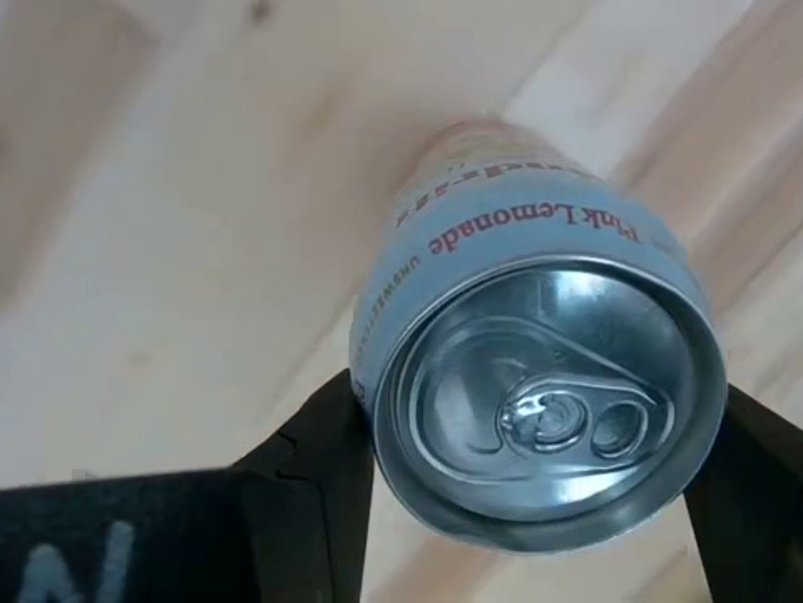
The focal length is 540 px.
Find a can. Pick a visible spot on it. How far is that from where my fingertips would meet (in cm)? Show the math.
Where the fingertips would meet: at (531, 395), depth ≈ 10.9 cm
Can: at (537, 367), depth ≈ 8.3 cm
Forward = object depth - fingertip depth = 8.3 - 10.9 = -2.6 cm
Right of the fingertips ≈ -0.2 cm
Down from the fingertips ≈ -0.9 cm
Distance = √(forward² + right² + down²) = √((-2.6)² + (-0.2)² + (-0.9)²) = 2.8 cm
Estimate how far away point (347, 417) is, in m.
0.080
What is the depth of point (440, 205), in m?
0.093
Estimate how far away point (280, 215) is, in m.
0.181
